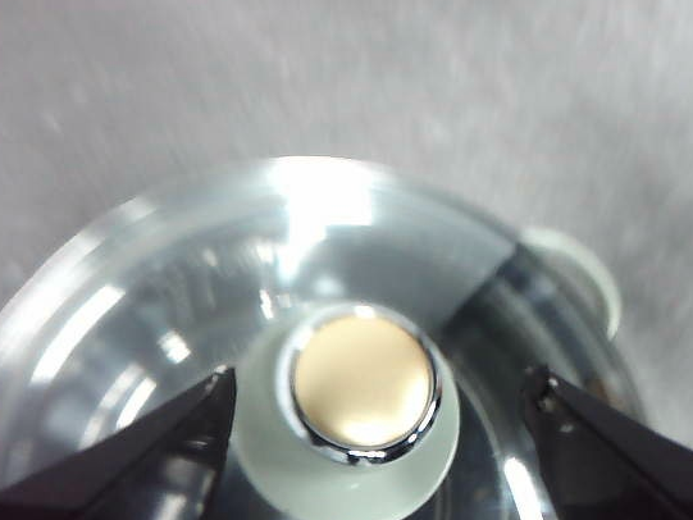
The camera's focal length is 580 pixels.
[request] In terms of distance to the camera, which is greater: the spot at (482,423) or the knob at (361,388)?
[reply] The spot at (482,423).
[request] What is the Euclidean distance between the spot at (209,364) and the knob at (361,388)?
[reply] 130 mm.
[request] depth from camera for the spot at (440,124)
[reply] 486 mm.
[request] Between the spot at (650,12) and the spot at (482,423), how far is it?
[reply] 524 mm.
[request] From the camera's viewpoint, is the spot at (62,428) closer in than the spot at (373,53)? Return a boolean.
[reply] True
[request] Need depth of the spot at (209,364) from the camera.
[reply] 269 mm.
